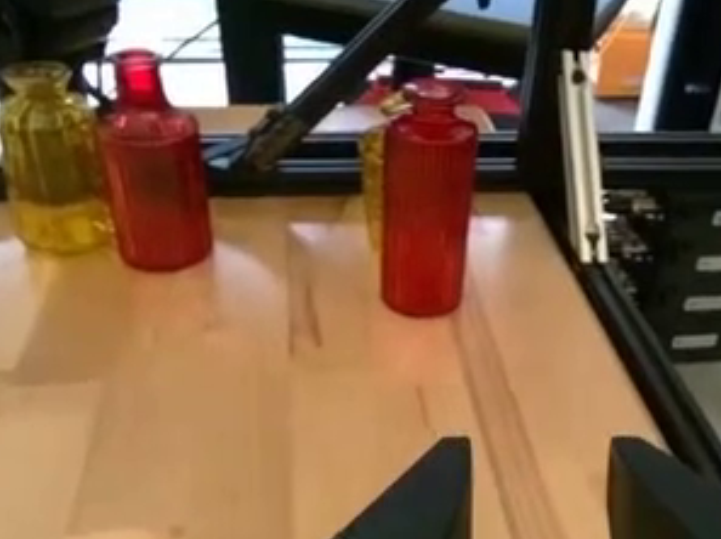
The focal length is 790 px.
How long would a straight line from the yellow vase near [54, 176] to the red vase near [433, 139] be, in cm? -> 23.8 cm
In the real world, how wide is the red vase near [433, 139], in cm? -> 4.9 cm
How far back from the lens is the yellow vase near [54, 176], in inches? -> 18.6 in
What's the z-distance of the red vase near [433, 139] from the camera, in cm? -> 41.8 cm
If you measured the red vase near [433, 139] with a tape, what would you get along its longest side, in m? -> 0.135 m
